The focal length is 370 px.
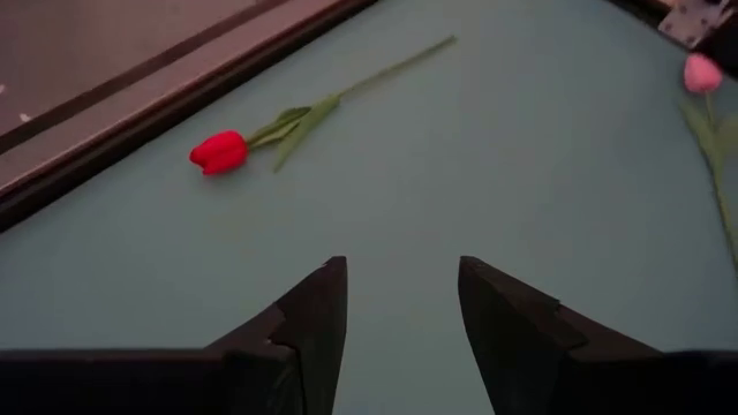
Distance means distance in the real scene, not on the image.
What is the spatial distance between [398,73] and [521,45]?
0.550 ft

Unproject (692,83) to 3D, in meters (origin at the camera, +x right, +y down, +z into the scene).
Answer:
(0.384, -0.153, 0.442)

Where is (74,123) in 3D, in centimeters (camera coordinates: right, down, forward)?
(-27.0, -7.9, 33.6)

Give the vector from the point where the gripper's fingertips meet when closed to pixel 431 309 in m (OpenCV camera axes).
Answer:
(0.039, 0.062, 0.196)

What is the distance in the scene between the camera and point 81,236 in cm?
30.2

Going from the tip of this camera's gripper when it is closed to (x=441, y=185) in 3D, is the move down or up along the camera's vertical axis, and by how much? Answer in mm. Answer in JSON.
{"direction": "up", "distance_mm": 44}

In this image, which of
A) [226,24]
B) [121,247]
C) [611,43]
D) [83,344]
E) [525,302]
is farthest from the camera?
[611,43]

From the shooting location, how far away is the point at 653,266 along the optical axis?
343mm

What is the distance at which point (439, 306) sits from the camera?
1.010 feet

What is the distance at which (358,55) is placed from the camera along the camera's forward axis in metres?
0.422

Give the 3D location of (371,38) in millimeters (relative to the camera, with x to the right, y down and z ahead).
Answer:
(0, -202, 436)

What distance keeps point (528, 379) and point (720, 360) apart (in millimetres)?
37

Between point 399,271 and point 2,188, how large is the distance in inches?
13.07

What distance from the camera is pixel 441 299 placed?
1.018 ft

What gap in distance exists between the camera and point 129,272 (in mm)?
293

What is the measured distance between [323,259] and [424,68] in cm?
25.1

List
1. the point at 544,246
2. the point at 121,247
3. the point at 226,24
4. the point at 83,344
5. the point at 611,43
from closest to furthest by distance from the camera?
the point at 83,344 → the point at 121,247 → the point at 544,246 → the point at 226,24 → the point at 611,43

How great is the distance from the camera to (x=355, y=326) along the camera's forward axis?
29.4 centimetres

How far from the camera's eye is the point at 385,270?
316 millimetres

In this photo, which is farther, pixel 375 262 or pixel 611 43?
pixel 611 43

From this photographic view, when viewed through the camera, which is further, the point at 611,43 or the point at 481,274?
the point at 611,43

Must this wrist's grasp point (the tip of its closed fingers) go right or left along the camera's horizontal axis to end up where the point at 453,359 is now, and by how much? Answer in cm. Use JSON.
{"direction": "right", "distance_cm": 5.4}

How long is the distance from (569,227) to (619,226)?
0.176 feet

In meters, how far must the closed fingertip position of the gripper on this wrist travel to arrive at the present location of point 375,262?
0.210

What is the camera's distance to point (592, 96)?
1.414 ft

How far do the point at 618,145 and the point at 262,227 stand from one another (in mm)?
382

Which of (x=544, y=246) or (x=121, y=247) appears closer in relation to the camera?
(x=121, y=247)
